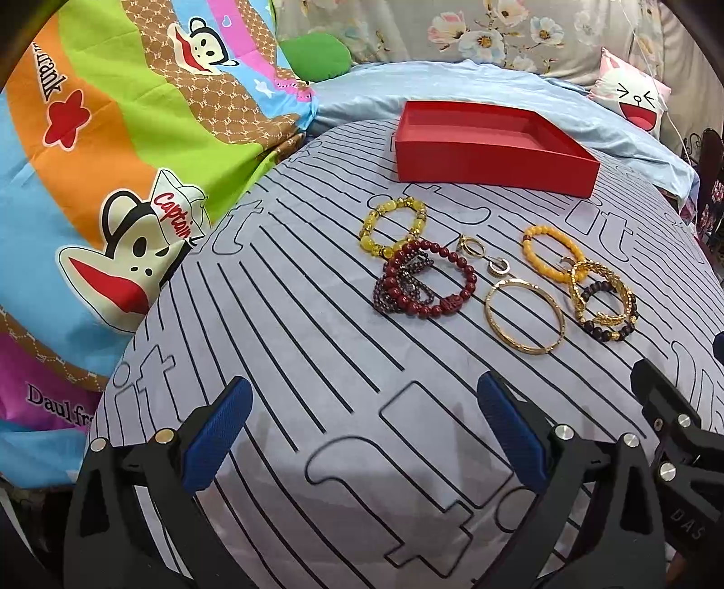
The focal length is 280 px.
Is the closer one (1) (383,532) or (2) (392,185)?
(1) (383,532)

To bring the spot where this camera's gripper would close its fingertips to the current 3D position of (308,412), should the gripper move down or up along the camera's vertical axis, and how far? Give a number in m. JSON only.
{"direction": "down", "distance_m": 0.032}

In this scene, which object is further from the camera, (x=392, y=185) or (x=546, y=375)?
(x=392, y=185)

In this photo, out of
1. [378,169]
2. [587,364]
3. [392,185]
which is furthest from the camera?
[378,169]

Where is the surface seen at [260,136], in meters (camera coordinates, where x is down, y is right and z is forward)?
(-0.262, -0.168, 0.388)

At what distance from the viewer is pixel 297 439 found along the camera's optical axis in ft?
0.445

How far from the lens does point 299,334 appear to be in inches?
7.15

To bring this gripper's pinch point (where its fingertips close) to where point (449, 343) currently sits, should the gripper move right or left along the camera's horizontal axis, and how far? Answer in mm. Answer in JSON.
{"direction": "right", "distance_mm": 53}

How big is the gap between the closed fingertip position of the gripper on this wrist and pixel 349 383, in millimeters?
30

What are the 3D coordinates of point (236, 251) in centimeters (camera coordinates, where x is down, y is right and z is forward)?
(-4.2, -12.2, 25.0)

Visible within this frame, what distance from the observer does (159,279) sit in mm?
263

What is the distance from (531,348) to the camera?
149 millimetres

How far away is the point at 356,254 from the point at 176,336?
6.54 inches

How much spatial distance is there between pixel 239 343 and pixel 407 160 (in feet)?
0.759

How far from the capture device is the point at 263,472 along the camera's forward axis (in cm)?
12.4

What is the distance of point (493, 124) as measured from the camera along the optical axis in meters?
0.380

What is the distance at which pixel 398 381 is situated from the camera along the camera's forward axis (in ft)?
0.497

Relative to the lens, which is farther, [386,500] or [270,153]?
[270,153]

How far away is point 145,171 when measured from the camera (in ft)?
0.803

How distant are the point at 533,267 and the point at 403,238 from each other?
0.111 m

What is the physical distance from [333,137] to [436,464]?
49.1 centimetres

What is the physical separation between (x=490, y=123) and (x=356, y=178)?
289 millimetres

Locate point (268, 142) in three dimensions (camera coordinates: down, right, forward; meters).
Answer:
(-0.250, -0.155, 0.392)

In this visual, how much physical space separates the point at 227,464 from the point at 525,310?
213 millimetres

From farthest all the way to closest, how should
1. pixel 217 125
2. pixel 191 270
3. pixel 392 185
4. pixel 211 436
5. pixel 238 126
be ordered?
pixel 238 126 → pixel 217 125 → pixel 392 185 → pixel 191 270 → pixel 211 436

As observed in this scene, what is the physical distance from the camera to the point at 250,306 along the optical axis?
0.202 metres

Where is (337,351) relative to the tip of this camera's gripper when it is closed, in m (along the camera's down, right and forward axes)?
(0.000, -0.015, 0.039)
